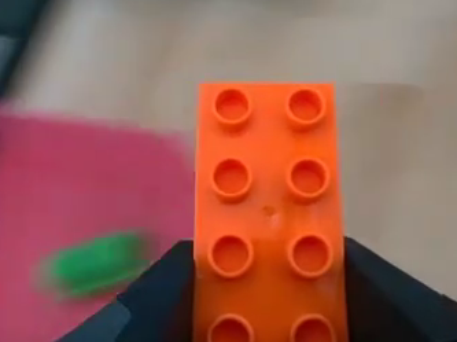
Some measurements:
**Question:** Rotate the picture 90 degrees clockwise: which edge, bottom or top, is the small green studded brick seen at (96, 265) now closer to?
Options: bottom | top
**Answer:** top

**Question:** If they were exactly equal in size, which would fill more of the frame: the orange block seen at (271, 333) or the small green studded brick seen at (96, 265)?
Options: the orange block | the small green studded brick
**Answer:** the orange block

**Question:** Leave the leftmost of the two items and take the other. Which one gets taken, the small green studded brick seen at (96, 265) or the orange block seen at (271, 333)?
Options: the small green studded brick | the orange block
**Answer:** the orange block

**Question:** If the two were slid sideways, each keeping its distance from the camera, until they overlapped in the picture, which of the small green studded brick seen at (96, 265) or the orange block seen at (271, 333) would be on top?
Options: the orange block | the small green studded brick
**Answer:** the orange block

